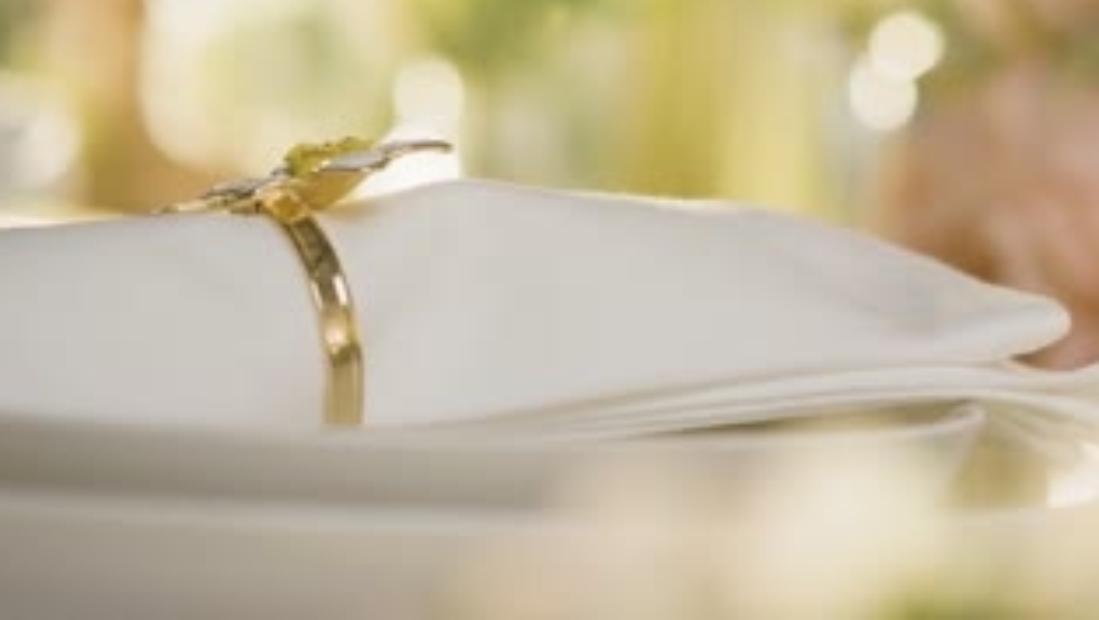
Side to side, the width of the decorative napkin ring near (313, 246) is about 5 cm.
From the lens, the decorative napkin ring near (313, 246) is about 59 cm away.
